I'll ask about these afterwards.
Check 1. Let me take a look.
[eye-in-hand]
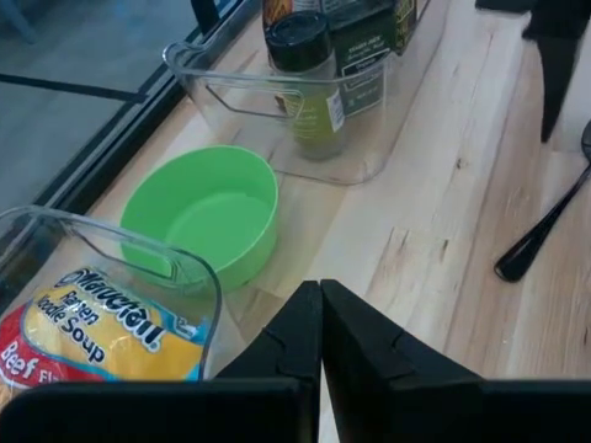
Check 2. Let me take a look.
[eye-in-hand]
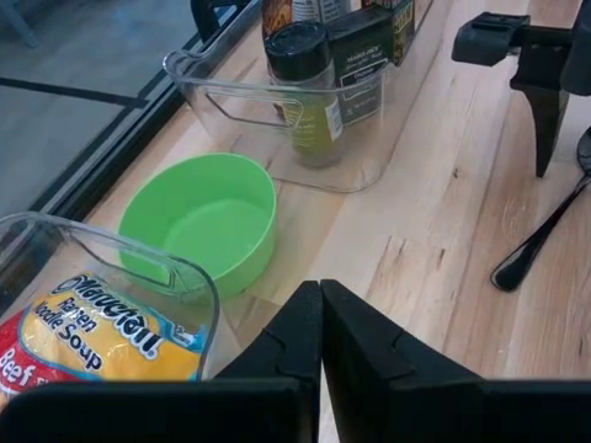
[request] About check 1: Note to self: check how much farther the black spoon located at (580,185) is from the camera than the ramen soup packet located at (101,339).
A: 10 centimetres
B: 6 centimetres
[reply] A
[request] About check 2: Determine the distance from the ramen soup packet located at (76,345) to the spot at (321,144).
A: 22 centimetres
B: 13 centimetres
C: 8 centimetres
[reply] A
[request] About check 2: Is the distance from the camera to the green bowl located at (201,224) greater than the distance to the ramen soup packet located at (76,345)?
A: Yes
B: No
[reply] A
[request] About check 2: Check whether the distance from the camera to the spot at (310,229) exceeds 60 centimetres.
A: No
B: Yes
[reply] A
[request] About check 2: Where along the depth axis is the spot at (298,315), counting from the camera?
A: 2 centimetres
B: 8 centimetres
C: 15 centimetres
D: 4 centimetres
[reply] B
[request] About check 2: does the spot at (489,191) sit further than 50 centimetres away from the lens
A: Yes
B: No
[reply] B
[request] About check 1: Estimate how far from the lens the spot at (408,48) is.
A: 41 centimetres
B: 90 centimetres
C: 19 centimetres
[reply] A
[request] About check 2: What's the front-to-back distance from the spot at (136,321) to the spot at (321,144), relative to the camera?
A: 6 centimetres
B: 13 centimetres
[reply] B
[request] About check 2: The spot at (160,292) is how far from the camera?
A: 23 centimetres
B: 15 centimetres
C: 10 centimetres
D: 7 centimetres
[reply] A
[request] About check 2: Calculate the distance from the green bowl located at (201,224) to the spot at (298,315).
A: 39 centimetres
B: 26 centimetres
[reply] B
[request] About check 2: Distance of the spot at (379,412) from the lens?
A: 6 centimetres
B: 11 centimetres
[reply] A
